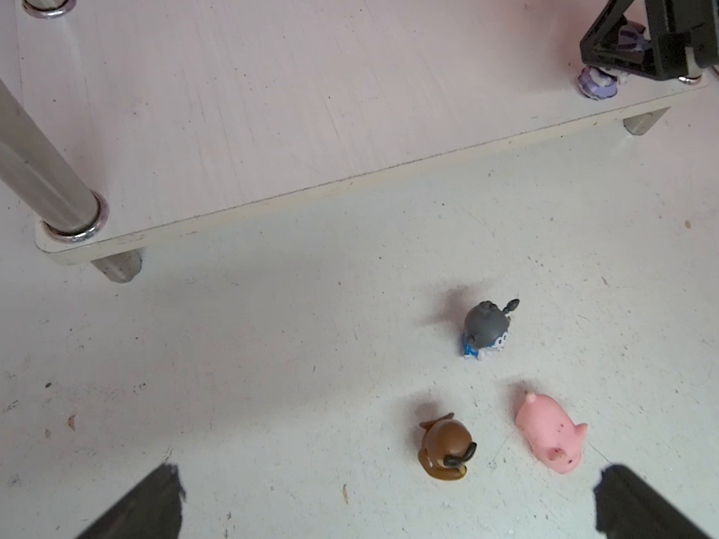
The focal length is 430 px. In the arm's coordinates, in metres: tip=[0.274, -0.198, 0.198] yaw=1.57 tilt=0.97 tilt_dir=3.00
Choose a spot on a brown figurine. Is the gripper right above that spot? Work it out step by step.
Brown figurine: pixel (447, 446)
Spot straight below the gripper: (327, 492)
Offset right in the picture ≈ 0.062 m
Offset up in the picture ≈ 0.021 m
Picture right, in the arm's axes = (cos(yaw), sin(yaw)) = (cos(1.57), sin(1.57)) = (0.001, 1.000)
Picture up, in the arm's axes = (-sin(yaw), cos(yaw)) = (-1.000, 0.001)
Move = offset right · picture right + offset up · picture up = 0.062 · (0.001, 1.000) + 0.021 · (-1.000, 0.001) = (-0.021, 0.062) m
Target = tip + move = (0.274, -0.198) + (-0.021, 0.062) = (0.253, -0.136) m
Length of the move = √((-0.021)² + 0.062²) = 0.065 m
Lined up (within 0.02 m)? 0.065 ≥ 0.02, so no
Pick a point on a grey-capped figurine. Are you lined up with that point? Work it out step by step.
Grey-capped figurine: pixel (486, 323)
Spot straight below the gripper: (327, 492)
Offset right in the picture ≈ 0.092 m
Offset up in the picture ≈ 0.088 m
Picture right, in the arm's axes = (cos(yaw), sin(yaw)) = (cos(1.57), sin(1.57)) = (0.001, 1.000)
Picture up, in the arm's axes = (-sin(yaw), cos(yaw)) = (-1.000, 0.001)
Move = offset right · picture right + offset up · picture up = 0.092 · (0.001, 1.000) + 0.088 · (-1.000, 0.001) = (-0.088, 0.092) m
Target = tip + move = (0.274, -0.198) + (-0.088, 0.092) = (0.186, -0.106) m
Length of the move = √((-0.088)² + 0.092²) = 0.127 m
Lined up (within 0.02 m)? 0.127 ≥ 0.02, so no
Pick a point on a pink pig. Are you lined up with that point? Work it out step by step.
Pink pig: pixel (555, 438)
Spot straight below the gripper: (327, 492)
Offset right in the picture ≈ 0.137 m
Offset up in the picture ≈ 0.027 m
Picture right, in the arm's axes = (cos(yaw), sin(yaw)) = (cos(1.57), sin(1.57)) = (0.001, 1.000)
Picture up, in the arm's axes = (-sin(yaw), cos(yaw)) = (-1.000, 0.001)
Move = offset right · picture right + offset up · picture up = 0.137 · (0.001, 1.000) + 0.027 · (-1.000, 0.001) = (-0.027, 0.137) m
Target = tip + move = (0.274, -0.198) + (-0.027, 0.137) = (0.247, -0.061) m
Length of the move = √((-0.027)² + 0.137²) = 0.140 m
Lined up (within 0.02 m)? 0.140 ≥ 0.02, so no
